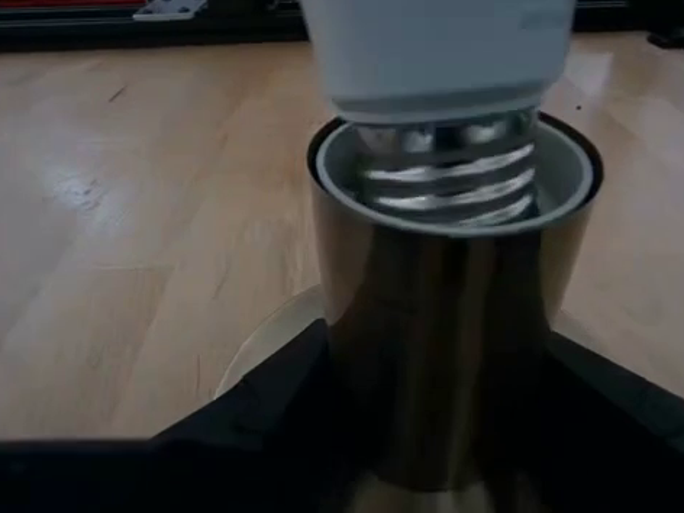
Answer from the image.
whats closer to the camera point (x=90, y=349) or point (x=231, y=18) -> point (x=90, y=349)
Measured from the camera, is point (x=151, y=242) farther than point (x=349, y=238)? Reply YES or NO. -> YES
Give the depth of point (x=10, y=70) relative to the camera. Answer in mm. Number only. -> 365
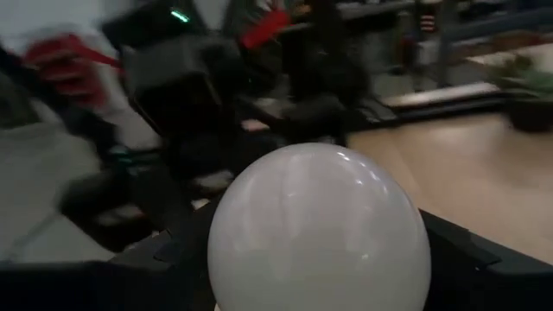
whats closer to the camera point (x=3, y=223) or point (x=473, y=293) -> point (x=473, y=293)
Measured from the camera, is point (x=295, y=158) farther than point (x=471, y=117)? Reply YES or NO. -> NO
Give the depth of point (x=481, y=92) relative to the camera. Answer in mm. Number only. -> 576
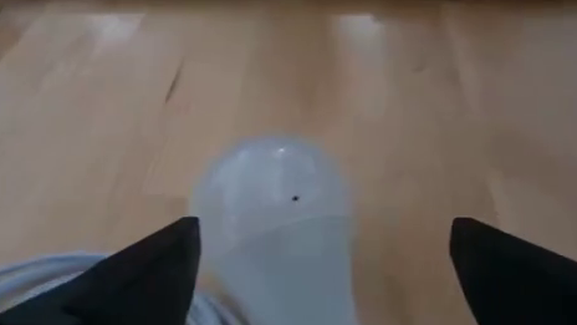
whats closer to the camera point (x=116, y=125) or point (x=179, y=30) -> point (x=116, y=125)
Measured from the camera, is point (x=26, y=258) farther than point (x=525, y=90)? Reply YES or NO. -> NO
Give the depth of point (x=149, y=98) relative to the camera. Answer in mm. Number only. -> 234
